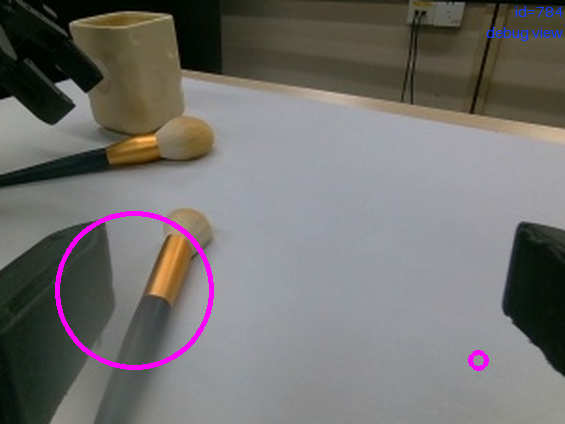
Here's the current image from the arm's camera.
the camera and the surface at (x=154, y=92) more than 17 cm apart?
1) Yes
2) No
1
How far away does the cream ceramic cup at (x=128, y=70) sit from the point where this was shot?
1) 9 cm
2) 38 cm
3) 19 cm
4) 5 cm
2
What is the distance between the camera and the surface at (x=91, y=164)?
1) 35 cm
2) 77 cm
1
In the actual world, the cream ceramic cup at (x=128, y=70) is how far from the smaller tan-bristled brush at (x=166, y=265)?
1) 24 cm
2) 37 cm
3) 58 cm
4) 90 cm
1
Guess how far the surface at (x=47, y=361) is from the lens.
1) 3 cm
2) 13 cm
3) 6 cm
3
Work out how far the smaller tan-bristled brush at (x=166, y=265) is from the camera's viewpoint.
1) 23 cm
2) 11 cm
1
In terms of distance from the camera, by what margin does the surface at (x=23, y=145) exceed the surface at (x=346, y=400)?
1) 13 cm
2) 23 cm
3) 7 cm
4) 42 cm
2
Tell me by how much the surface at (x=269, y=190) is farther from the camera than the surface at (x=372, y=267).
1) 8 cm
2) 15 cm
1
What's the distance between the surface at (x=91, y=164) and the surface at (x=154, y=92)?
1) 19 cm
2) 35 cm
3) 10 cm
3
